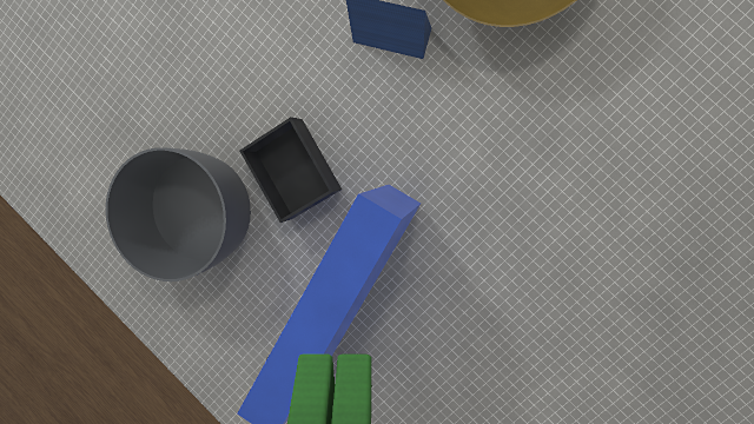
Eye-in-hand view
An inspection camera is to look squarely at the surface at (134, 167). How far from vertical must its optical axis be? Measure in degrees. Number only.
88
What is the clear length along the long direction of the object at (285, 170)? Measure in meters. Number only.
0.07
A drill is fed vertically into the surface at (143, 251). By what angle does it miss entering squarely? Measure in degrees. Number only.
86
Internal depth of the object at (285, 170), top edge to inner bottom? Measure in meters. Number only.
0.03
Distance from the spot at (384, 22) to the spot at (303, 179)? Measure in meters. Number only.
0.17
